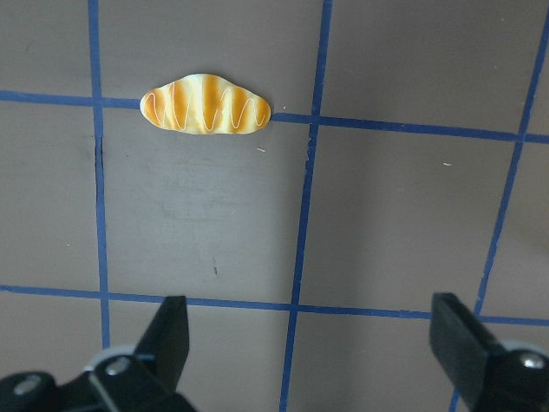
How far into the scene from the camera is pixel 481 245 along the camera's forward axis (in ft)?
1.642

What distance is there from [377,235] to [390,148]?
0.351 ft

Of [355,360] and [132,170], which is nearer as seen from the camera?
[132,170]

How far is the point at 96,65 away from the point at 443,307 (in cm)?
43.1

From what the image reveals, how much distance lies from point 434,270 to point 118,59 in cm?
44.5

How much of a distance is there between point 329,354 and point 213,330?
158 millimetres

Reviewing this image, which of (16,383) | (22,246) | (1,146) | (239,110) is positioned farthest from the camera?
(22,246)

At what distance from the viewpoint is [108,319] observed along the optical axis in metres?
0.527

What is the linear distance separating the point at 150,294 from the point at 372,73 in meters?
0.376

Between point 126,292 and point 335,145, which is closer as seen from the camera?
point 335,145

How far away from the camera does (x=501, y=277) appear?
51.4cm

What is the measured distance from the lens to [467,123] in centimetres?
45.6

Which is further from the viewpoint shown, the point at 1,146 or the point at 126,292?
the point at 126,292

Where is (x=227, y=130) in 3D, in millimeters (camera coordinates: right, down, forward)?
(-49, -80, 428)

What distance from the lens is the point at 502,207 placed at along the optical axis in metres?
0.486

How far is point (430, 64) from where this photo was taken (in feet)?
1.434

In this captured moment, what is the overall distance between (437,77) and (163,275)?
39.6 centimetres

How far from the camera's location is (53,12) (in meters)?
0.420

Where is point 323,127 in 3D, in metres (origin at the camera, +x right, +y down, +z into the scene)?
(0.055, -0.089, 0.456)

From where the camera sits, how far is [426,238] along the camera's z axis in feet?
1.633

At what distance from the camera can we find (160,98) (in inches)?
16.44

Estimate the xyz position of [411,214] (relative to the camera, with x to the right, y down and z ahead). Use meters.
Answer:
(0.165, 0.010, 0.488)

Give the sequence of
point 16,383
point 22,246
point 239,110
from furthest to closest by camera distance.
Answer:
point 22,246 → point 239,110 → point 16,383
